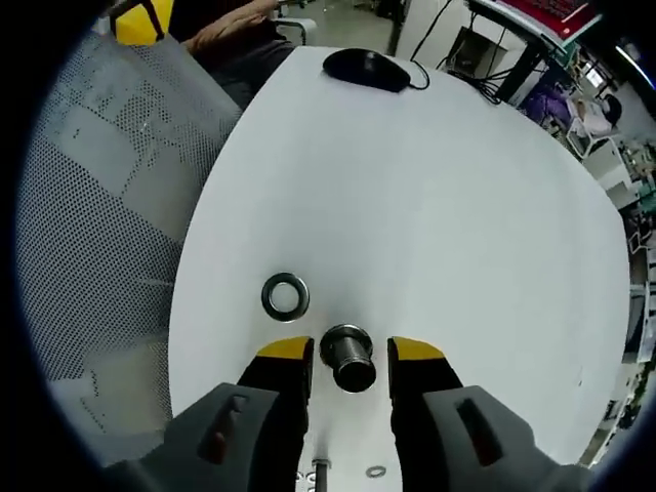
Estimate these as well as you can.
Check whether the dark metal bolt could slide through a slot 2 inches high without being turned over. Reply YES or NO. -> NO
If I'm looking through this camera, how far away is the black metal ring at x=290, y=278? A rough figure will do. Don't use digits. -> six inches
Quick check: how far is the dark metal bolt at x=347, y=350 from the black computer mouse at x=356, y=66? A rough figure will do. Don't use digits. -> eleven inches
